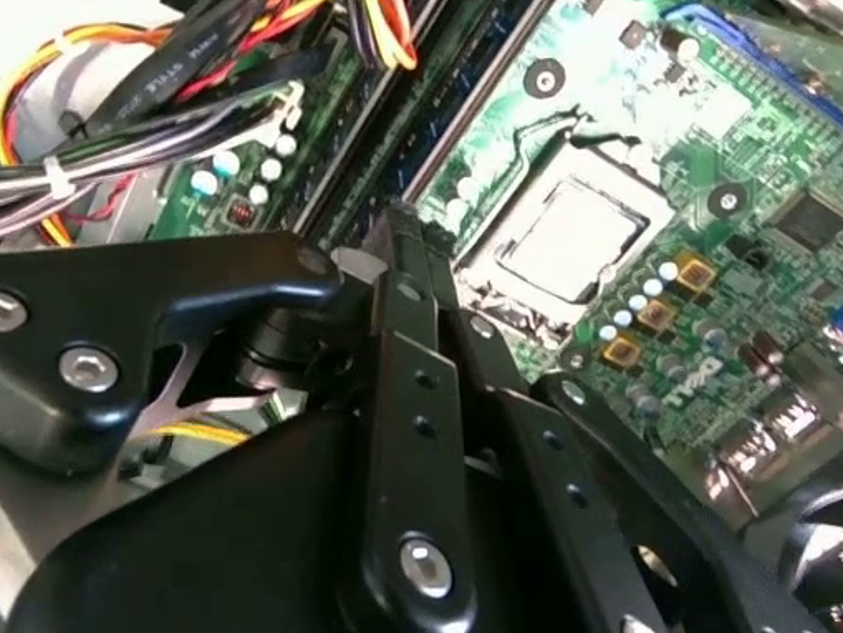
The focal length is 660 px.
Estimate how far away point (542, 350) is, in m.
0.24
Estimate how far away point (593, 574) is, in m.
0.07
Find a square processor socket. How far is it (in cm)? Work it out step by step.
Location: (565, 237)
Opposite edges: (507, 297), (629, 170)
Span in pixels = sqrt((629 - 507)^2 + (297 - 170)^2) = 176 px
Real span: about 5.5 cm
Depth = focal length * real span / span in pixels = 660 * 5.5 / 176 = 20.6 cm
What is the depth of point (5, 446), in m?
0.07
